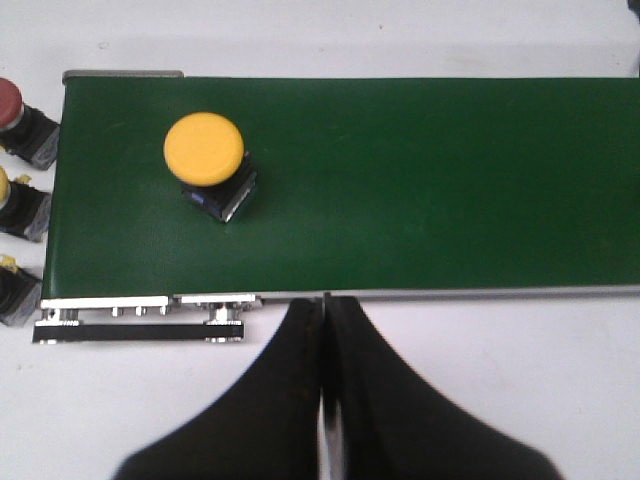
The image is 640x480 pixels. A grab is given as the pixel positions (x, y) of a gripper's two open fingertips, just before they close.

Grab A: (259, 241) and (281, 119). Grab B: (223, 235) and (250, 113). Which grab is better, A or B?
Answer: B

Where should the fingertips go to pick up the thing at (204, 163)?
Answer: [[160, 188], [263, 145]]

